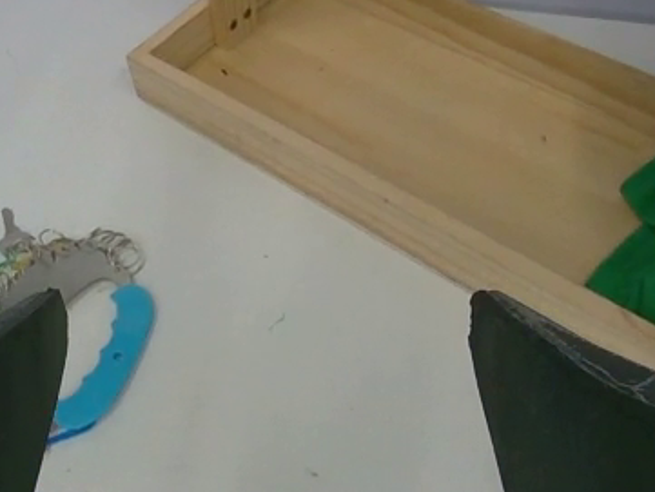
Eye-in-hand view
Question: Please report the distance between the lens and the spot at pixel (28, 29). Use centimeters. Use a full sentence.
Answer: The spot at pixel (28, 29) appears at a camera distance of 70.3 cm.

Question: Distance of the spot at pixel (265, 51) from the lens, in centimeters? Use a full sentence.
Answer: The spot at pixel (265, 51) lies at roughly 67.1 cm from the camera.

Question: Could you work out the distance between the spot at pixel (236, 6) and the spot at pixel (265, 51), in centimeters? Use a full sentence.
Answer: Taking depth into account, the spot at pixel (236, 6) and the spot at pixel (265, 51) are 5.0 cm apart.

Question: In terms of depth, which comes first from the camera: the spot at pixel (528, 11) or the spot at pixel (577, 360)? Use a full sentence.
Answer: For the spot at pixel (528, 11) versus the spot at pixel (577, 360), closer to the camera is the spot at pixel (577, 360).

Question: If I'm looking through this camera, how far away is the spot at pixel (385, 191), in centimeters? Use a full sentence.
Answer: The scene depth at the spot at pixel (385, 191) is 51.4 cm.

Question: How far does the camera sit from the spot at pixel (236, 6), in centimeters? Use a full sentence.
Answer: Seen from the camera, the spot at pixel (236, 6) lies at a depth of 65.3 cm.

Question: Depth to the spot at pixel (15, 167), please. Use centimeters. Use a full sentence.
Answer: In this image, the depth of the spot at pixel (15, 167) is roughly 59.7 cm.

Question: How much distance lies between the spot at pixel (15, 167) and the spot at pixel (528, 11), point to point, in centimeters? Use a full sentence.
Answer: The distance from the spot at pixel (15, 167) to the spot at pixel (528, 11) is 52.8 cm.

